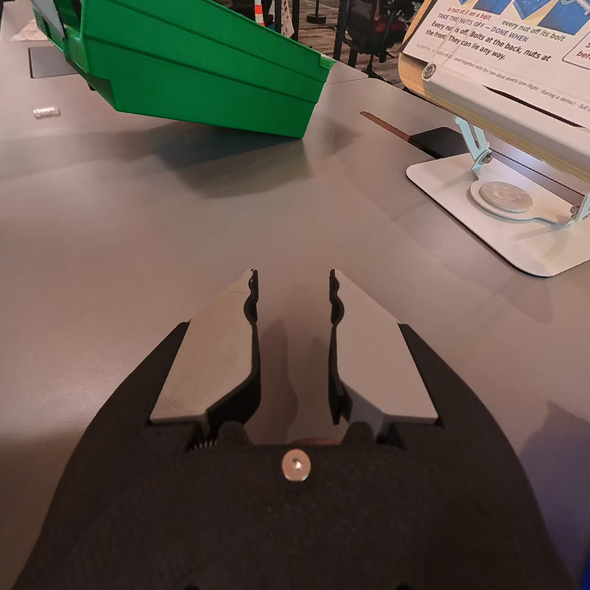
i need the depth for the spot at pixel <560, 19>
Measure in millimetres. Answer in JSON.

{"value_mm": 188}

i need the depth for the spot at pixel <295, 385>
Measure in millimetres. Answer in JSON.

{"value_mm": 186}

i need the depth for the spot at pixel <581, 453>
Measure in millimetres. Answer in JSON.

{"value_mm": 168}

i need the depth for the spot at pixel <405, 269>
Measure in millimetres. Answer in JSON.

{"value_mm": 257}

